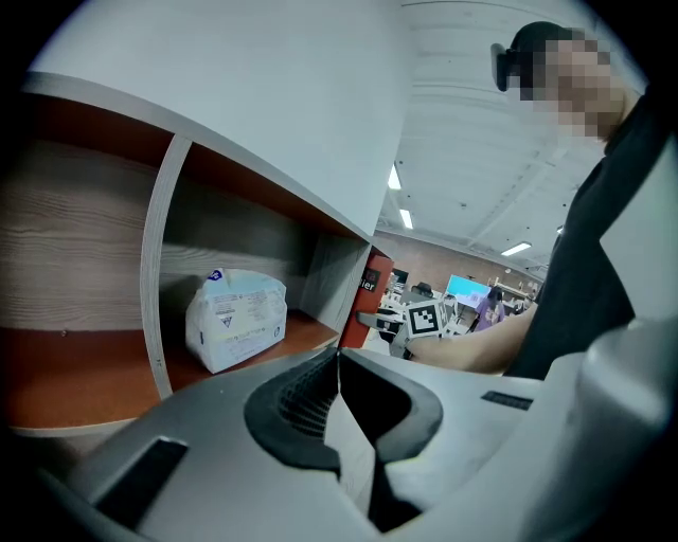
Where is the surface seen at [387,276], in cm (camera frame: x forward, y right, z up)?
(36.9, 11.4, -1.2)

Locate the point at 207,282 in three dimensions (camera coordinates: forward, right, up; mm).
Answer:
(145, -142, -11)

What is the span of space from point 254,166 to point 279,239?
206 millimetres

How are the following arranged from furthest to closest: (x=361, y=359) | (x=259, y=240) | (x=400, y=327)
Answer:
(x=400, y=327) > (x=259, y=240) > (x=361, y=359)

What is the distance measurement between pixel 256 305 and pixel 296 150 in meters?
0.267

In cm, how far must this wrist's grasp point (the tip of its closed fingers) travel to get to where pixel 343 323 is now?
24.2

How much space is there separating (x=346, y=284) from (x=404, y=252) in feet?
16.415

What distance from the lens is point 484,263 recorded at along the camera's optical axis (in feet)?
12.013

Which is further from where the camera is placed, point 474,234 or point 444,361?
point 474,234

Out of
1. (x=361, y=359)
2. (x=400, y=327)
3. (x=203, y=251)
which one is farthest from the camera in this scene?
(x=400, y=327)

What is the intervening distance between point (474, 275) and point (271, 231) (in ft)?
17.312

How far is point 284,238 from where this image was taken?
0.987 feet

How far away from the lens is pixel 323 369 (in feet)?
0.292

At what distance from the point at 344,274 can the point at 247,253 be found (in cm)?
19.5

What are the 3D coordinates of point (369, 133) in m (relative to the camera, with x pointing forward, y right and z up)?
(0.407, 0.096, 0.433)

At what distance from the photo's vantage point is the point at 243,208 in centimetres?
21.3

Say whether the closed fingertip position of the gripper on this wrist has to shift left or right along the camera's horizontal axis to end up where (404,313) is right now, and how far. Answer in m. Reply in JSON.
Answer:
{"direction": "right", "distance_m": 0.134}

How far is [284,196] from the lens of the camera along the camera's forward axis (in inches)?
5.76

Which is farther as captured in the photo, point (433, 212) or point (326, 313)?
point (433, 212)

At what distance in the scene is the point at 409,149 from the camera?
184.7 centimetres

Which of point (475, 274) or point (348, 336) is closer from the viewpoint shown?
point (348, 336)

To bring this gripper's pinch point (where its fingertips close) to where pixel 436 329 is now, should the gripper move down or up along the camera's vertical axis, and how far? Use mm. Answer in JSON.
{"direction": "down", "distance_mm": 59}

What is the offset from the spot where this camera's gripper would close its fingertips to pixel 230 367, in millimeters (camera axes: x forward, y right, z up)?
(38, -133, -58)

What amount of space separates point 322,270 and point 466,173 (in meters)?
2.779

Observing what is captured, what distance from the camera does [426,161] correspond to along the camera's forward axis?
1940mm

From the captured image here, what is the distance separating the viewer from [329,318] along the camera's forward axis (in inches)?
13.91

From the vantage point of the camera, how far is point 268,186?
126 mm
